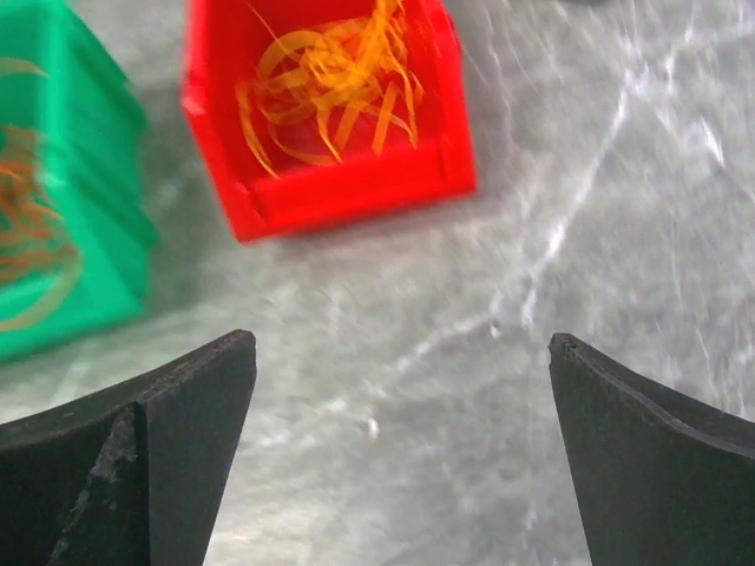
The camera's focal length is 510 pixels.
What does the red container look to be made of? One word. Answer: Plastic
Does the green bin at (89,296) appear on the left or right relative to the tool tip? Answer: Easy: left.
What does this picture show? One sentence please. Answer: A wrist-camera view of an open gripper over a grey veined surface, with a red bin and a green bin holding stringy orange-yellow strips.
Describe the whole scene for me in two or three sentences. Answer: Two open plastic bins, one red and one green, sit on a grey marble-look surface, each holding thin orange or yellow strands. The red bin is at the top and the green one is at the left, cut off by the edge of the frame. Two dark gripper fingers come in from the bottom corners, with nothing between them.
